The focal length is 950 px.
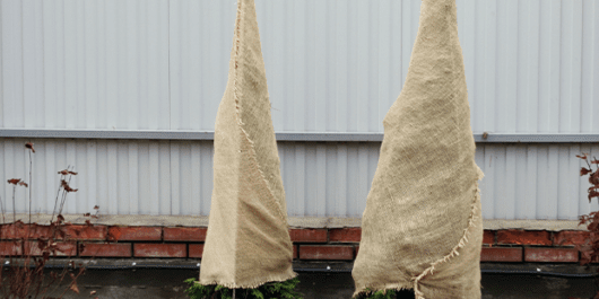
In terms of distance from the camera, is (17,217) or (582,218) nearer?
(582,218)

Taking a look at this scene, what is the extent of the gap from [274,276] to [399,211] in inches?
29.9

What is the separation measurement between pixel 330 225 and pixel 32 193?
6.03 ft

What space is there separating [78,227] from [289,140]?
136cm

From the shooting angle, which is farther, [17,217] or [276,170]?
[17,217]

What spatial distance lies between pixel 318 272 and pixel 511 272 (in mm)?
1143

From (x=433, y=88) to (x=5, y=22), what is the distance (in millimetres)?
2757

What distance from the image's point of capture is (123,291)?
19.2 feet

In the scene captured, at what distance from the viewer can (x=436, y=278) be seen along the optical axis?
463cm

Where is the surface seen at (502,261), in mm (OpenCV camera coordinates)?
(1203, 664, 5586)

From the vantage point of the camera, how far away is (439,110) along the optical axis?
4556mm

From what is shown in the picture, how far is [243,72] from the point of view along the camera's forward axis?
185 inches

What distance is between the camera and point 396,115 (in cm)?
463

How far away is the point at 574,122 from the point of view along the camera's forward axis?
5.55m

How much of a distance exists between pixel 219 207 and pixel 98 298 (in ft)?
4.59

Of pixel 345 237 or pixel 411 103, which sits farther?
pixel 345 237

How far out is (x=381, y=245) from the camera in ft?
15.3

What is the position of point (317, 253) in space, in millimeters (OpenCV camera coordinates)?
(107, 618, 5679)

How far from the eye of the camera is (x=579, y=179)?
18.4 feet

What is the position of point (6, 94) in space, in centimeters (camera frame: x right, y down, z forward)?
(-176, -33, 588)

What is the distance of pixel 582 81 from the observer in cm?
552
